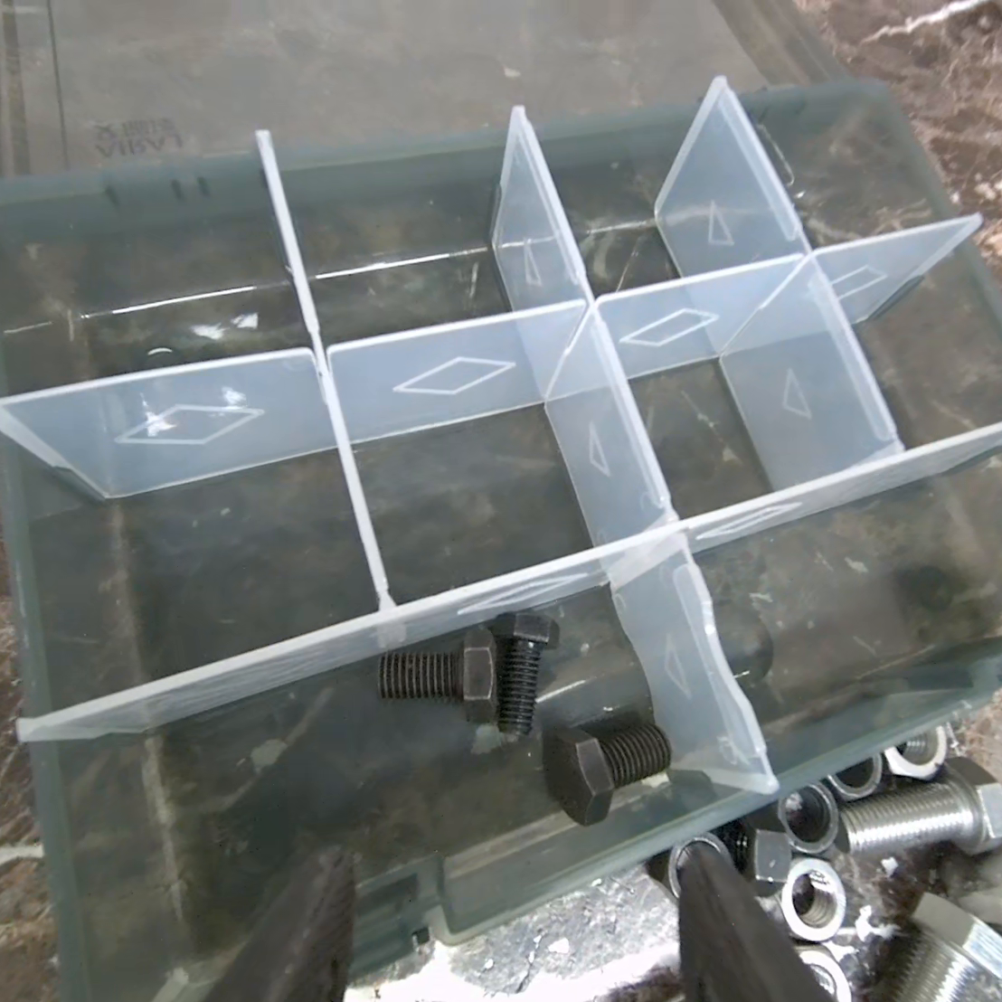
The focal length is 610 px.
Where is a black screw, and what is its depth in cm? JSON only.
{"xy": [608, 755], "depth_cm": 17.2}
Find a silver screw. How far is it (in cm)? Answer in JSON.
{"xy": [964, 811], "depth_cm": 18.6}
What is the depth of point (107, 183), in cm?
16.4
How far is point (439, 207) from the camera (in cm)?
20.7
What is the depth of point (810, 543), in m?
0.221
